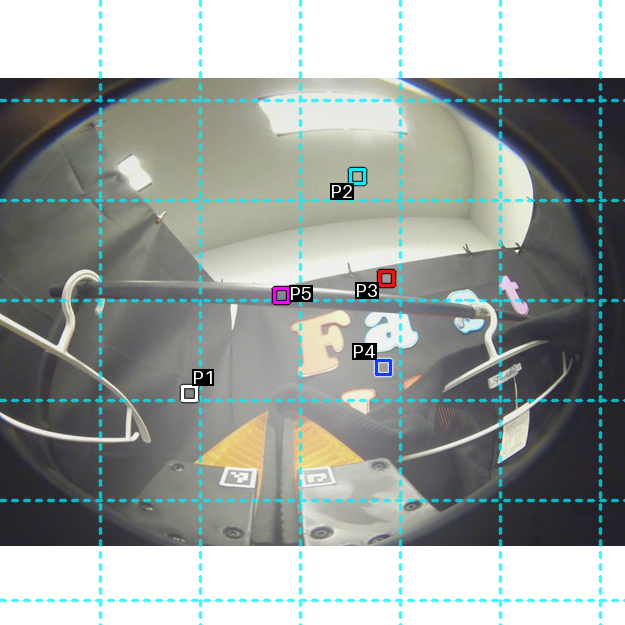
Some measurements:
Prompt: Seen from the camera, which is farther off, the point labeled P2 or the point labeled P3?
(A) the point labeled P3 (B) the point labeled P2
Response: B

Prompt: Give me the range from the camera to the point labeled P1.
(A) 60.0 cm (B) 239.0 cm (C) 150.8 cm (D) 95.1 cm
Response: A

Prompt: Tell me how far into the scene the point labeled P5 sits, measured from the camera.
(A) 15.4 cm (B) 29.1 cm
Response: A

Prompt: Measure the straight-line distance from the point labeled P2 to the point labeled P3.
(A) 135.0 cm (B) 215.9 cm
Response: A

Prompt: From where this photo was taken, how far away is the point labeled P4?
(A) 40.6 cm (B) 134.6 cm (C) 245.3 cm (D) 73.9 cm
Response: D

